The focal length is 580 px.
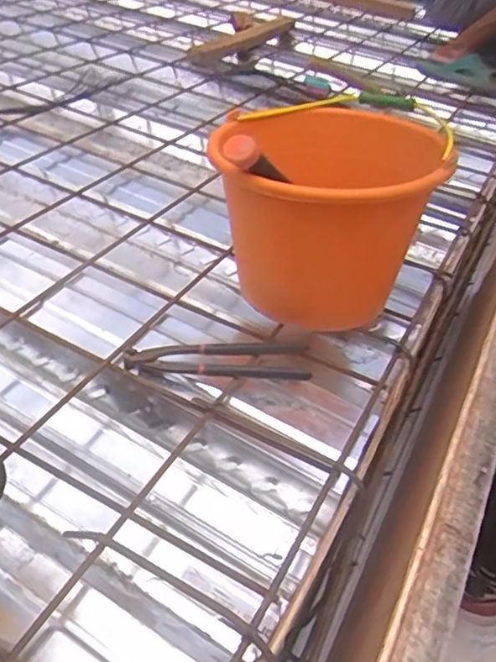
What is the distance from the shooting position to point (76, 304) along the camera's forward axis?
0.78 meters

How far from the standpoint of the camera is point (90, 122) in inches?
51.18

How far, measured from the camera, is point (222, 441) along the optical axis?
67.8 cm

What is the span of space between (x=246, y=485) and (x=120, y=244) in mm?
517

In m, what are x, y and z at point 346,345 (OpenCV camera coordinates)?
(0.147, 0.022, 0.885)

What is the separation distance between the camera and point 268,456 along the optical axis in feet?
2.14

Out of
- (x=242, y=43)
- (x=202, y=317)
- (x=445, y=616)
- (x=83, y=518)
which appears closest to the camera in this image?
(x=445, y=616)

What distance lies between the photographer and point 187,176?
1240 millimetres

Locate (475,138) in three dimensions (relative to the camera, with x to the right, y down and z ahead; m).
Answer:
(0.552, -0.470, 1.434)

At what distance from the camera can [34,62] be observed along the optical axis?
1.45 metres

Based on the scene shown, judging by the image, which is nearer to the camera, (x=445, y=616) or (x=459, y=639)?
(x=445, y=616)

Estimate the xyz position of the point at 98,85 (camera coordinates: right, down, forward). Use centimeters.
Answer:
(-36.0, -59.1, 136.4)

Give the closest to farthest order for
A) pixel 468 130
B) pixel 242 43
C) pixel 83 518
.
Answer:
pixel 83 518, pixel 468 130, pixel 242 43

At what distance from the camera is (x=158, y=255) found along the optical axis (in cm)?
99.8

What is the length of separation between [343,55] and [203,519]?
62.04 inches

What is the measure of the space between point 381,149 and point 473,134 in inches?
31.61

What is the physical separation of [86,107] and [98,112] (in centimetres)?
2.9

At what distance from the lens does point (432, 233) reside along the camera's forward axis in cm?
114.1

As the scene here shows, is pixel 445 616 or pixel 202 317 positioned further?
pixel 202 317

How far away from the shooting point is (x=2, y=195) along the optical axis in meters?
1.10

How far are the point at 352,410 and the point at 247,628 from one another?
0.31 meters

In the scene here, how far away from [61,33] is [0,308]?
3.991 ft

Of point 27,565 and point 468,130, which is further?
point 468,130
